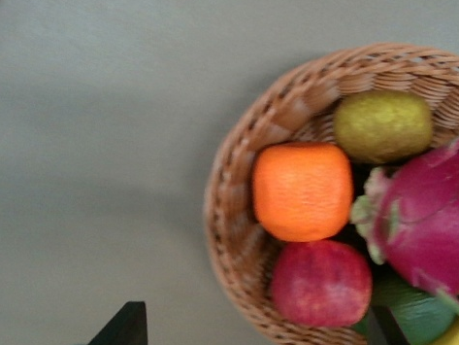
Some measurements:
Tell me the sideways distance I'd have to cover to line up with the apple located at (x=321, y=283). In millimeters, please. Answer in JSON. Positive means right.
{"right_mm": 37}
